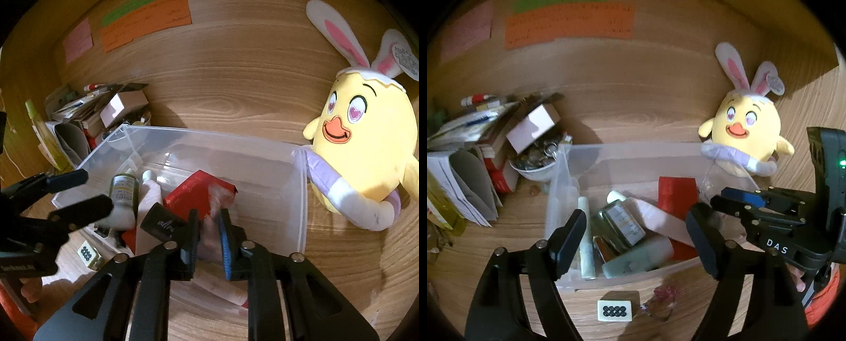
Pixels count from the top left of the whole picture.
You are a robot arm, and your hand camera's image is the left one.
the depth at the spot at pixel (129, 219), in m? Digits only.
Answer:
0.153
Find the distance between the spot at pixel (227, 127) and the camera. [m] Digits only.
Answer:
0.288
Determine the distance from the spot at pixel (152, 122) to the red box at pixel (198, 194). [m] Digits only.
Answer:
0.234
From this vantage point, how far off is the red box at pixel (198, 194), in m? Digits only.
Answer:
0.174
Compared to the spot at pixel (256, 188), how much farther from the lens is the spot at pixel (233, 101), in m? Digits only.
Answer:
0.039
Checking: how far is the spot at pixel (250, 150) from the spot at pixel (129, 219), in m? Digits only.
Answer:
0.153
Depth of the spot at pixel (152, 122) from the viewer, in m? Digits only.
Answer:
0.330
